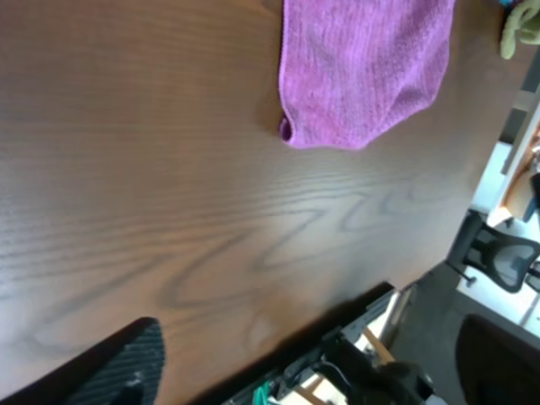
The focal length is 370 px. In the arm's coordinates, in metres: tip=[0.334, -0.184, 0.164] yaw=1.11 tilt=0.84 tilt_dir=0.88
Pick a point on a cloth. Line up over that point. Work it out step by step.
Cloth: pixel (363, 57)
Spot straight below the gripper: (61, 132)
Offset right in the picture ≈ 0.258 m
Offset up in the picture ≈ -0.007 m (measured in the arm's xy plane; from this camera angle, the point appears above the landing spot)
Picture right, in the arm's axes = (cos(yaw), sin(yaw)) = (cos(1.11), sin(1.11)) = (0.445, 0.896)
Picture up, in the arm's axes = (-sin(yaw), cos(yaw)) = (-0.896, 0.445)
Move = offset right × picture right + offset up × picture up = 0.258 × (0.445, 0.896) + (-0.007) × (-0.896, 0.445) = (0.121, 0.228) m
New position = tip + move = (0.334, -0.184) + (0.121, 0.228) = (0.455, 0.044) m
Length of the move = √(0.121² + 0.228²) = 0.258 m
Lined up already (within 0.02 m)? 0.258 ≥ 0.02, so no
